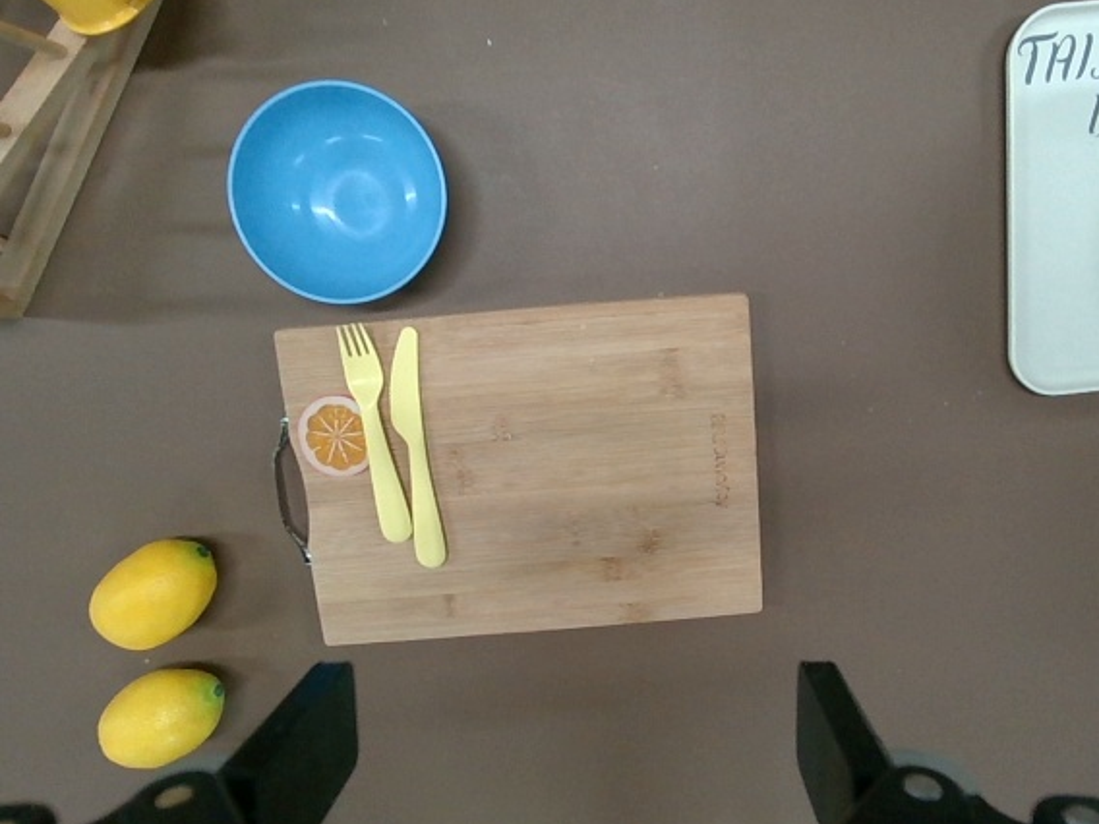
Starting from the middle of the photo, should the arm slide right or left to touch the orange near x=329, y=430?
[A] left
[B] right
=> A
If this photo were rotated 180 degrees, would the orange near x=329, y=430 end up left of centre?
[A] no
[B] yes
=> A
